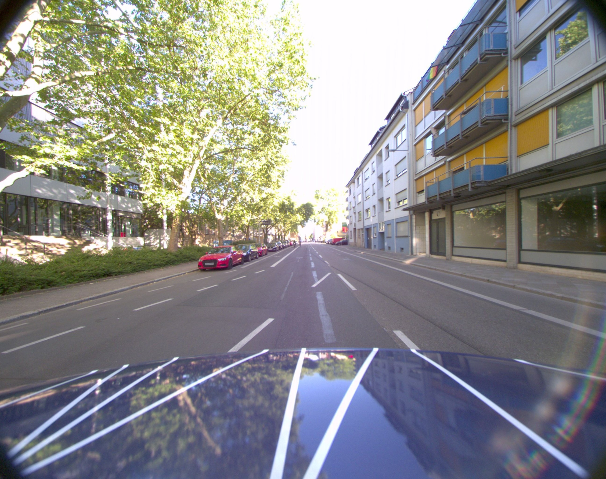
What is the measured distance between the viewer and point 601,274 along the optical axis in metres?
6.37

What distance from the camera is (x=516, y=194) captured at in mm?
8811

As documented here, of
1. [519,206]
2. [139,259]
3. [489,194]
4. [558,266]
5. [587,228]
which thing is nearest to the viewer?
[558,266]

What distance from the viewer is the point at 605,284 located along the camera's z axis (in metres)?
6.24

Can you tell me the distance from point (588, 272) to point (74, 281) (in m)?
17.7

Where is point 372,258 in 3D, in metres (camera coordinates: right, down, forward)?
(5.72, 1.43, 17.95)

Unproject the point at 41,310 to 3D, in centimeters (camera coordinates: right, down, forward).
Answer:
(-710, 184, 574)

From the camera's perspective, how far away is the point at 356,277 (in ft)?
30.4

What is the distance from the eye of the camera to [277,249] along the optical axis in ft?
105

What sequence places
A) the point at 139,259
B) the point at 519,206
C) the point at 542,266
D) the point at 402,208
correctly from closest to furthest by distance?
the point at 542,266
the point at 519,206
the point at 139,259
the point at 402,208

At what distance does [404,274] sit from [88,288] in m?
13.1

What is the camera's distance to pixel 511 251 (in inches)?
356

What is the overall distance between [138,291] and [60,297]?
202 centimetres

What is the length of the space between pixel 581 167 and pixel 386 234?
17.2 metres

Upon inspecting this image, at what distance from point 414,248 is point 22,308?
20.2 m

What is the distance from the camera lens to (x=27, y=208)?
668 inches

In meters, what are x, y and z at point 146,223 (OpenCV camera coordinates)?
(-30.77, -3.46, 41.42)

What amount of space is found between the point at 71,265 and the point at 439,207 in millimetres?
19483

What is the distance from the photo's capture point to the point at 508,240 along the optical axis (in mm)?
9149

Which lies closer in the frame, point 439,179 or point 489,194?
point 489,194

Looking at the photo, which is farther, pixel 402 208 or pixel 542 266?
pixel 402 208

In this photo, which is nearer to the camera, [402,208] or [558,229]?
[558,229]

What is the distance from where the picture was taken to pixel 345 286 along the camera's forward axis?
24.6ft
